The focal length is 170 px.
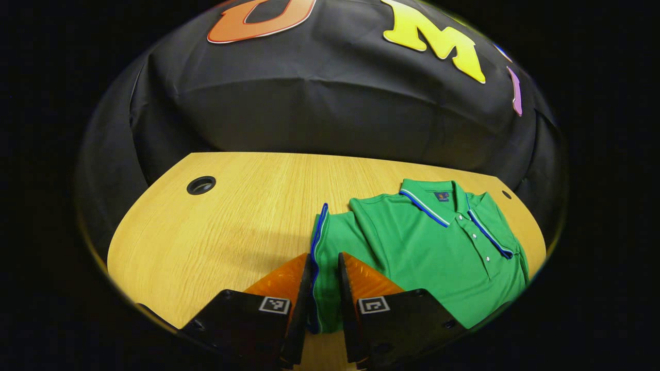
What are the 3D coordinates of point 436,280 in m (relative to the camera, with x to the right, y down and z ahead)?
(0.110, 0.106, 0.114)

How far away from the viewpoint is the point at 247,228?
6.35 inches

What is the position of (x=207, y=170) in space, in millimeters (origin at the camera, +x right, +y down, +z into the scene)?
(-231, -38, 249)

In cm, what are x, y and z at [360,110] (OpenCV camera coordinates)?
(6.5, -17.9, 29.5)

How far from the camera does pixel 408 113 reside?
296mm

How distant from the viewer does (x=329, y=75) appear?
24.6 cm

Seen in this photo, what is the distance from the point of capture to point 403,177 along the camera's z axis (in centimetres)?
30.5

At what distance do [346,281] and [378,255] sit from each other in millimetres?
61

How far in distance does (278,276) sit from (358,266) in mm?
63

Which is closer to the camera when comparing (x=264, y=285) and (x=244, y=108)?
(x=264, y=285)

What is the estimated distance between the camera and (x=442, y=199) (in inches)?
9.61

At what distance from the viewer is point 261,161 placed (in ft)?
0.99

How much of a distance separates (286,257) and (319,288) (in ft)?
0.15

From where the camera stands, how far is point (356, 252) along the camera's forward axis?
0.15 metres

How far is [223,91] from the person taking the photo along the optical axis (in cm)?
23.5

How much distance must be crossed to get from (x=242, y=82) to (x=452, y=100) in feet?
1.58

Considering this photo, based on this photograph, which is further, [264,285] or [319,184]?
[319,184]

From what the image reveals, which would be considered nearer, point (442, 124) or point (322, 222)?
point (322, 222)

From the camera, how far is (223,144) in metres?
0.32

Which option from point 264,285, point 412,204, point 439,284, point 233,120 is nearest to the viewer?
point 264,285

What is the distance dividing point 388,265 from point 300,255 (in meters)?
0.08

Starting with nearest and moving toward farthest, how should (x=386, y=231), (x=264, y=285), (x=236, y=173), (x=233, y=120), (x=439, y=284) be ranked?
(x=264, y=285)
(x=439, y=284)
(x=386, y=231)
(x=236, y=173)
(x=233, y=120)

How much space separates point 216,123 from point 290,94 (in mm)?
182
